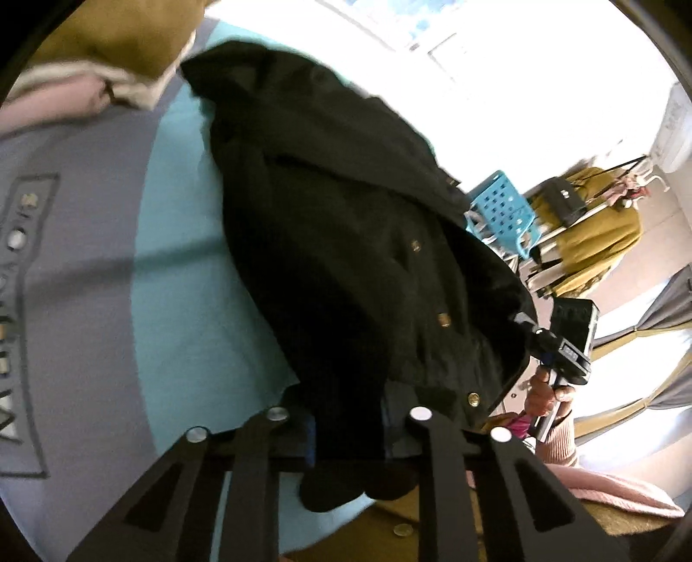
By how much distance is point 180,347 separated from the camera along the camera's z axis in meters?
0.100

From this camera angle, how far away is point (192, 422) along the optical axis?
90 millimetres

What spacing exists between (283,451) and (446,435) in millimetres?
45

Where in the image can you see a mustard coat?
[597,234]

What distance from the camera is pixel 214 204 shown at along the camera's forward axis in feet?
0.451

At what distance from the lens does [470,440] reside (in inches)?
2.57

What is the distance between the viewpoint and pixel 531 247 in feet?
3.021

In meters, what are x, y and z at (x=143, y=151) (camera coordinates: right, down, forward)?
(-0.129, -0.089, 0.112)

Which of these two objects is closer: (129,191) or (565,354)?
(129,191)

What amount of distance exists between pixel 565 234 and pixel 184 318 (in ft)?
4.154

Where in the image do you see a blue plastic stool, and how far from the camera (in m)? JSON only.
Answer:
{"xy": [504, 212], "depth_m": 0.776}

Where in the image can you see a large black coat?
(346, 242)

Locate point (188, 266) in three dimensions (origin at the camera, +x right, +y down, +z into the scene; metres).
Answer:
(-0.079, -0.013, 0.115)

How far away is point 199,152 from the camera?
14.2cm

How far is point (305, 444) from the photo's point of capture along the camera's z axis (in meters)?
0.065

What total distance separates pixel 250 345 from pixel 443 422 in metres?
0.095

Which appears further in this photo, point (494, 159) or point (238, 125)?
point (494, 159)

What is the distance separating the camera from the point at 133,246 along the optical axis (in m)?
0.096

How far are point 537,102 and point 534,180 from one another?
0.502m

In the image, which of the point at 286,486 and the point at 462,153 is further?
the point at 462,153
